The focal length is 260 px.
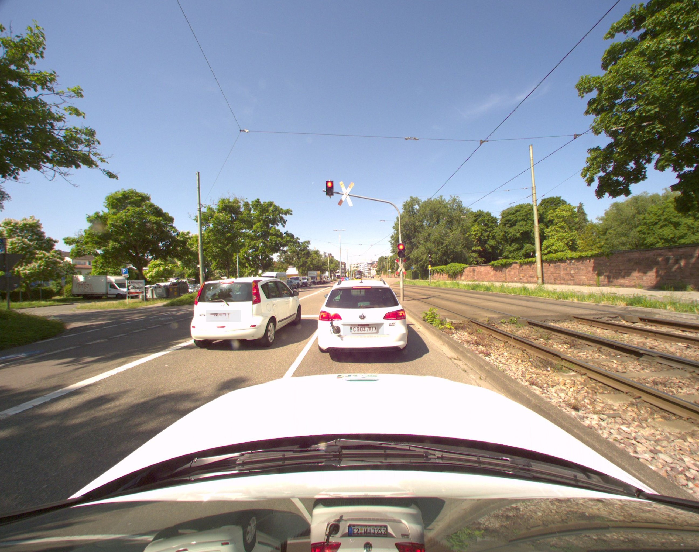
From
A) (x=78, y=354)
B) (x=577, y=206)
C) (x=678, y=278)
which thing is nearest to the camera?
(x=78, y=354)

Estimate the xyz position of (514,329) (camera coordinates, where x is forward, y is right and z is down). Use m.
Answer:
(7.05, 4.33, 1.46)

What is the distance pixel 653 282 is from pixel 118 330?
2353cm

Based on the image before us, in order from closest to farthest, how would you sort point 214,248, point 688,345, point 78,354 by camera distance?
point 688,345 → point 78,354 → point 214,248

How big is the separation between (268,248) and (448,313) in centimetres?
3094

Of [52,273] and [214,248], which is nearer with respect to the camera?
[214,248]

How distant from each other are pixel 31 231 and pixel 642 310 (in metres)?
50.1

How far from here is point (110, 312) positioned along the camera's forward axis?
16729mm

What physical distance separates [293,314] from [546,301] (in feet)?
34.5

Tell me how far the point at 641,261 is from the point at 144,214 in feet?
110

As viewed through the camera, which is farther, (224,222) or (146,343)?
(224,222)

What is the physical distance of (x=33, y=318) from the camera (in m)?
9.32

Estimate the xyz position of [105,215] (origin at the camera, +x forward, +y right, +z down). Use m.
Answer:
(21.72, -20.67, -4.87)

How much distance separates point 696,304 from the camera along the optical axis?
7.73 m

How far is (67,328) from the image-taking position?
986cm

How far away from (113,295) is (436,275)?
48910 millimetres

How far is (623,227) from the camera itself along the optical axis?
59.2 m

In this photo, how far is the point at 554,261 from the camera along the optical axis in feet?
63.4

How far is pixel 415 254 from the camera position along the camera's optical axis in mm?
52182

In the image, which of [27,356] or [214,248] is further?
[214,248]

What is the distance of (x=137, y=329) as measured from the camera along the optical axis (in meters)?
9.05

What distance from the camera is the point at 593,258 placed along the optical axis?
16170 millimetres

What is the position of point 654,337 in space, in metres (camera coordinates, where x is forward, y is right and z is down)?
(5.61, 6.43, 1.33)
